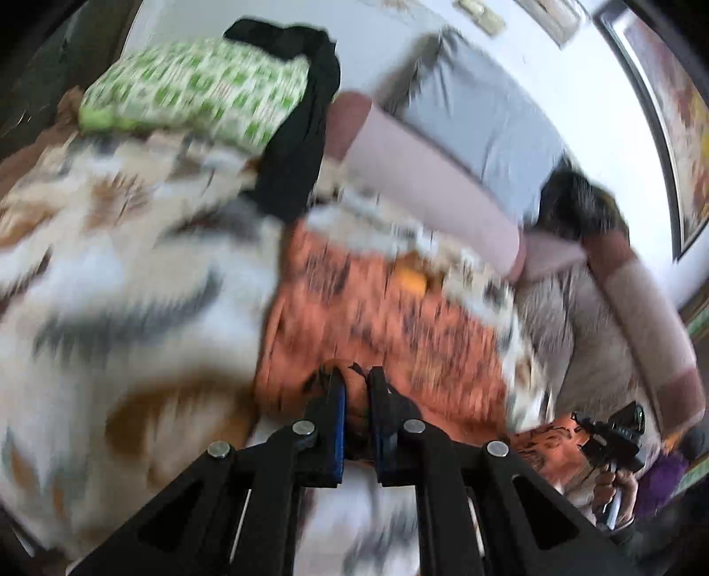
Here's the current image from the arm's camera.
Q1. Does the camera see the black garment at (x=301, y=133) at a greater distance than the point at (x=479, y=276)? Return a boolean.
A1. False

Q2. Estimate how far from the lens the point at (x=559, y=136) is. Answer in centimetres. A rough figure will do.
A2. About 59 cm

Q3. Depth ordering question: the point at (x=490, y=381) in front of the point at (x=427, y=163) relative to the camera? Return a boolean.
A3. True

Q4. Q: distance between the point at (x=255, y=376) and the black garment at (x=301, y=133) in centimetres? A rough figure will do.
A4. About 39 cm

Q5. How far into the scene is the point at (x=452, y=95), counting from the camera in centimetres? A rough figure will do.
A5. About 53 cm

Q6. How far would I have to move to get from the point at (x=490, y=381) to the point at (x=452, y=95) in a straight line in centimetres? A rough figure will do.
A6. About 71 cm

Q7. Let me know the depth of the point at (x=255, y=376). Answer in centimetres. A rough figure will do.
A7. About 26 cm

